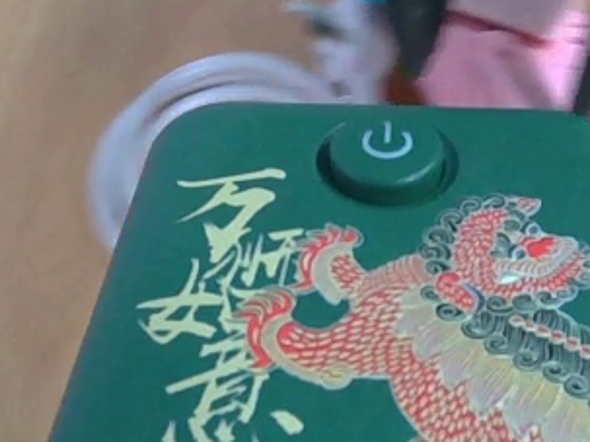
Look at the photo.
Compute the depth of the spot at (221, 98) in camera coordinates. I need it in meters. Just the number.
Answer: 0.299
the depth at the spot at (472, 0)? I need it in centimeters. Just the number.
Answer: 26.1
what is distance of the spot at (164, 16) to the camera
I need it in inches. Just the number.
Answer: 12.9
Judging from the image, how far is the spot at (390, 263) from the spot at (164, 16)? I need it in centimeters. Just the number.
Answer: 27.8
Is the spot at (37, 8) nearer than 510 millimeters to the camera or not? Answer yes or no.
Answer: Yes
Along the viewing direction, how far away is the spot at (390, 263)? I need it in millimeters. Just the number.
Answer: 72
